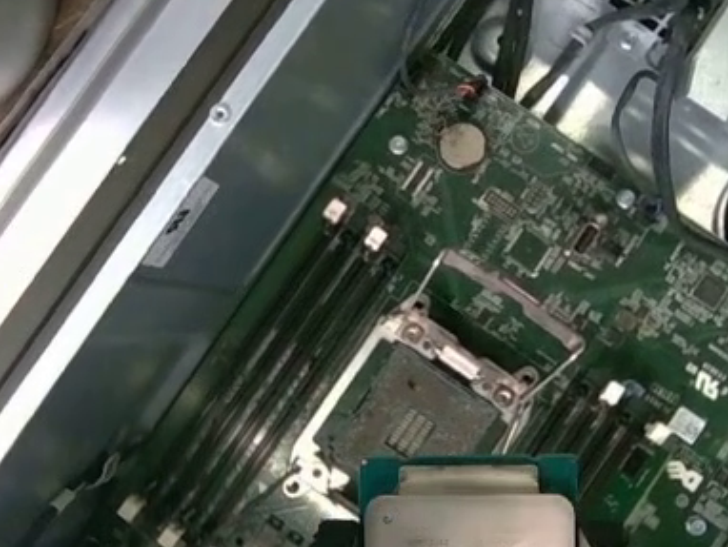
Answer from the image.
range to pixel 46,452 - 25.1cm
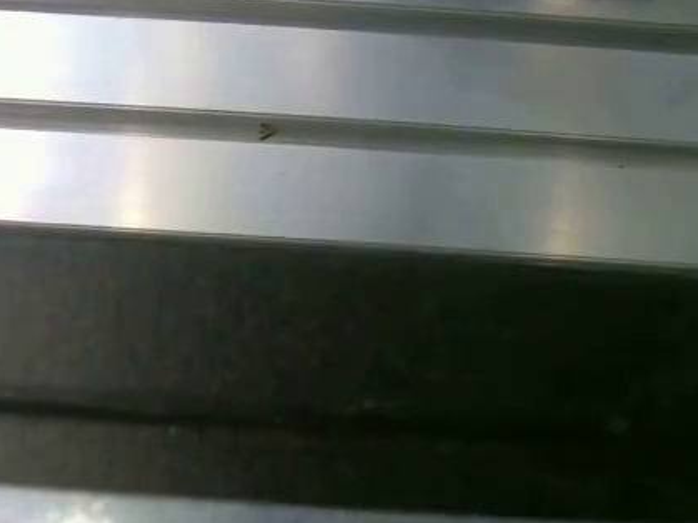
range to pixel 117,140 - 21.2cm
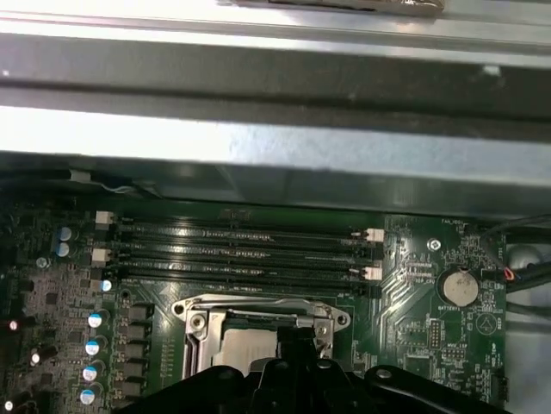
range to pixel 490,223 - 19.5cm
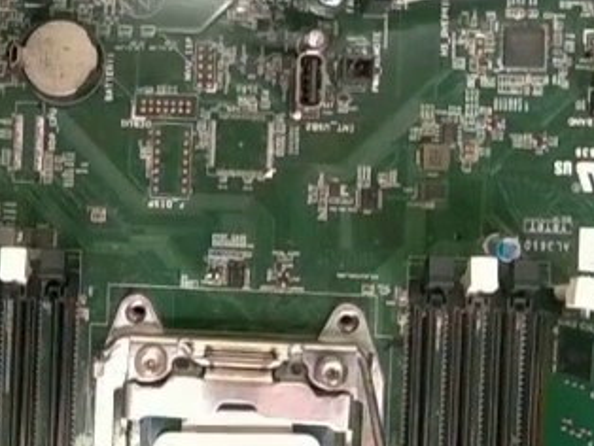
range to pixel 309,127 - 20.1cm
